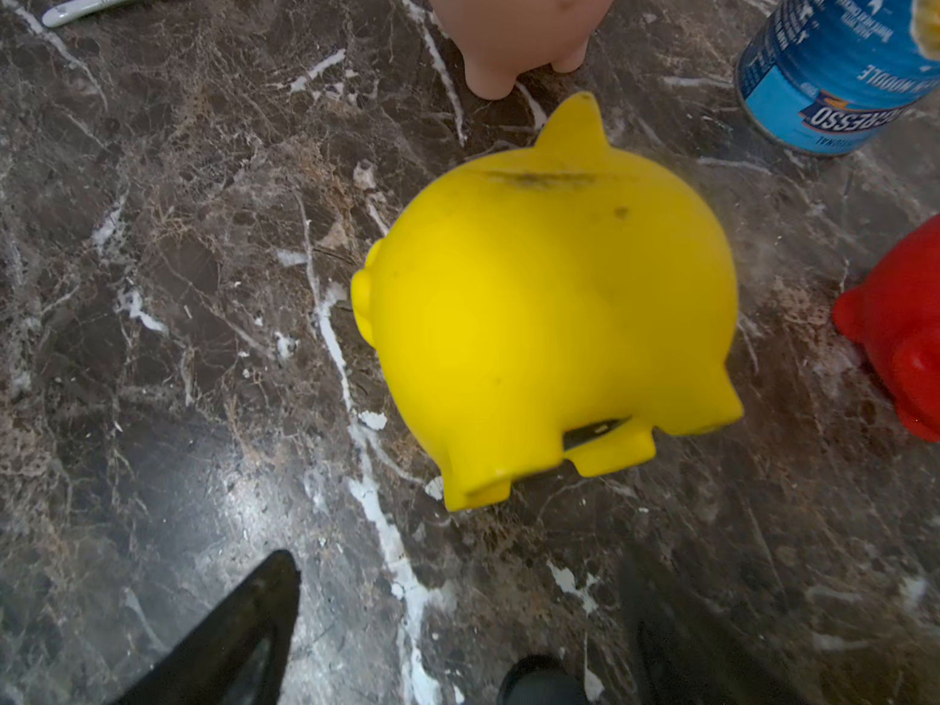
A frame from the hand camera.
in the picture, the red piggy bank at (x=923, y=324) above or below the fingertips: above
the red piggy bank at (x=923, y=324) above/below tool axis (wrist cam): up 3 centimeters
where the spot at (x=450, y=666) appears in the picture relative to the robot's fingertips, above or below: below
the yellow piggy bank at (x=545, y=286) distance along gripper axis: 3 centimeters
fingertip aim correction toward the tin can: right 18 centimeters / up 12 centimeters
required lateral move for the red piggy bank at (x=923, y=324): right
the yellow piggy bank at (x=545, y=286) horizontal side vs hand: right
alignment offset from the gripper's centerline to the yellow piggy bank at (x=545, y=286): right 2 centimeters / up 6 centimeters
